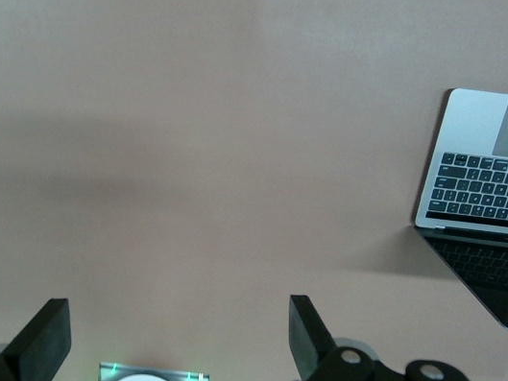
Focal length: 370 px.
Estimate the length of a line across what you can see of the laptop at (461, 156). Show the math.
Actual size ≈ 25.7 cm
Opposite edges: (461, 88), (461, 279)
Size in pixels = 279 − 88 = 191 px
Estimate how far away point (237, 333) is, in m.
0.63
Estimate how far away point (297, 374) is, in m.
0.64
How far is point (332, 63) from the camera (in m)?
0.51
